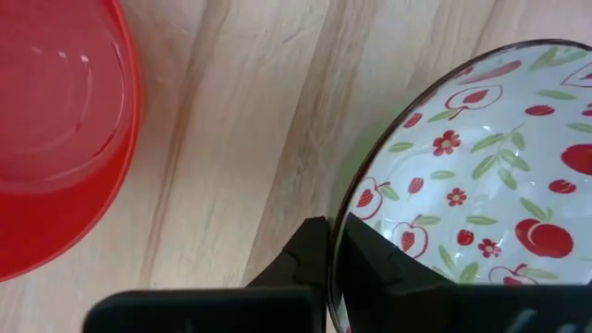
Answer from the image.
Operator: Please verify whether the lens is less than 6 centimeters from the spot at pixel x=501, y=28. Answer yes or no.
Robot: No
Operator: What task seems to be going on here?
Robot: The gripper seems to be grasping the patterned dish by its rim to move it.
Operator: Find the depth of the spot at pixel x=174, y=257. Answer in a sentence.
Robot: It's 13.8 centimeters away.
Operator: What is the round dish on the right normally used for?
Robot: It is normally used for holding or serving food.
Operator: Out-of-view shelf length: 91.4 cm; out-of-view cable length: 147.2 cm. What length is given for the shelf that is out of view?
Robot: 91.4 cm
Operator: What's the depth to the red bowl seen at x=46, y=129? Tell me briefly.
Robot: 11.1 centimeters, roughly.
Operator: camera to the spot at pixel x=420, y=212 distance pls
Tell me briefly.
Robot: Somewhere near 12.2 centimeters.
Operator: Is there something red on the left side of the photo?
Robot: Yes, there is.
